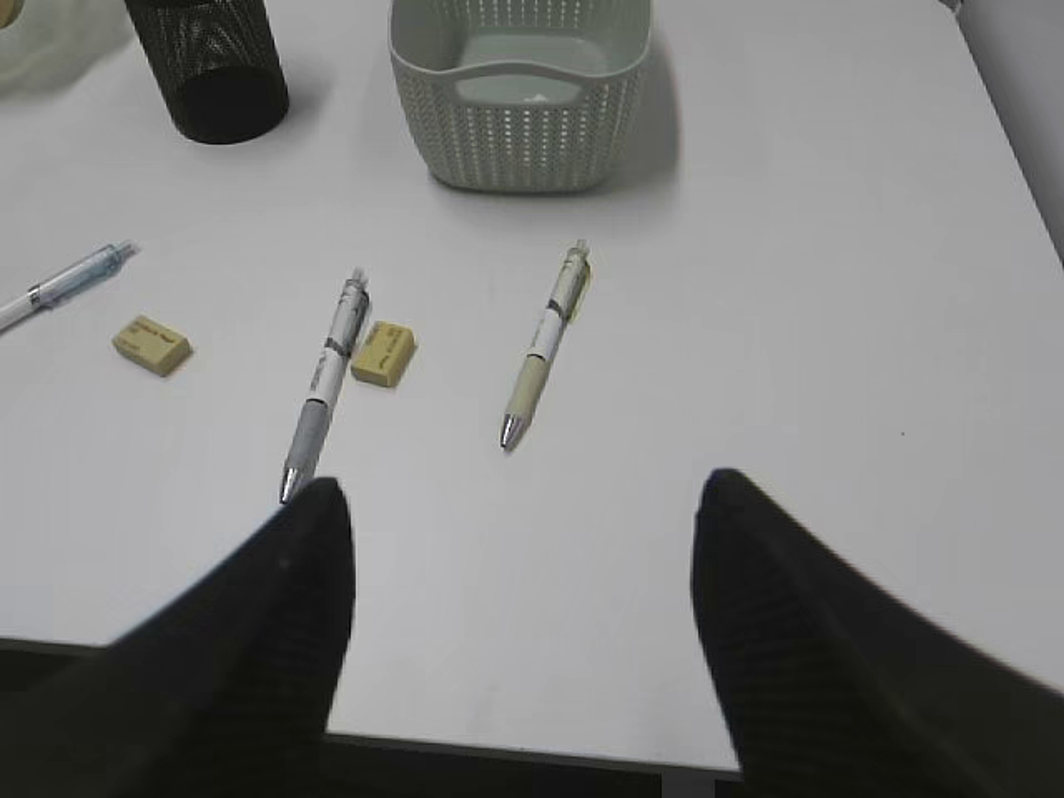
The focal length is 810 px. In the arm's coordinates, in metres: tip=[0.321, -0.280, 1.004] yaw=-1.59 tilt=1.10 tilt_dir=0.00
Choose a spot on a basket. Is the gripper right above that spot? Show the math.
Basket: pixel (519, 90)
Spot straight below the gripper: below the image
Offset right in the image: about -0.002 m
Offset up in the image: about 0.357 m
Image right, in the arm's axes = (cos(yaw), sin(yaw)) = (cos(-1.59), sin(-1.59)) = (-0.019, -1.000)
Image up, in the arm's axes = (-sin(yaw), cos(yaw)) = (1.000, -0.019)
Move = offset right * image right + offset up * image up = -0.002 * (-0.019, -1.000) + 0.357 * (1.000, -0.019) = (0.357, -0.005) m
Target = tip + move = (0.321, -0.280) + (0.357, -0.005) = (0.678, -0.285) m
Length of the move = sqrt(0.357^2 + (-0.005)^2) = 0.357 m
Lined up (within 0.02 m)? 0.357 >= 0.02, so no
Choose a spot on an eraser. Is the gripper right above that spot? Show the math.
Eraser: pixel (145, 341)
Spot straight below the gripper: below the image
Offset right in the image: about -0.194 m
Offset up in the image: about 0.218 m
Image right, in the arm's axes = (cos(yaw), sin(yaw)) = (cos(-1.59), sin(-1.59)) = (-0.019, -1.000)
Image up, in the arm's axes = (-sin(yaw), cos(yaw)) = (1.000, -0.019)
Move = offset right * image right + offset up * image up = -0.194 * (-0.019, -1.000) + 0.218 * (1.000, -0.019) = (0.222, 0.190) m
Target = tip + move = (0.321, -0.280) + (0.222, 0.190) = (0.543, -0.090) m
Length of the move = sqrt(0.222^2 + 0.190^2) = 0.292 m
Lined up (within 0.02 m)? 0.292 >= 0.02, so no
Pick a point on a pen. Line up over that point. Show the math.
Pen: pixel (574, 275)
Spot straight below the gripper: below the image
Offset right in the image: about 0.026 m
Offset up in the image: about 0.263 m
Image right, in the arm's axes = (cos(yaw), sin(yaw)) = (cos(-1.59), sin(-1.59)) = (-0.019, -1.000)
Image up, in the arm's axes = (-sin(yaw), cos(yaw)) = (1.000, -0.019)
Move = offset right * image right + offset up * image up = 0.026 * (-0.019, -1.000) + 0.263 * (1.000, -0.019) = (0.263, -0.031) m
Target = tip + move = (0.321, -0.280) + (0.263, -0.031) = (0.584, -0.311) m
Length of the move = sqrt(0.263^2 + (-0.031)^2) = 0.265 m
Lined up before moving (within 0.02 m)? 0.265 >= 0.02, so no
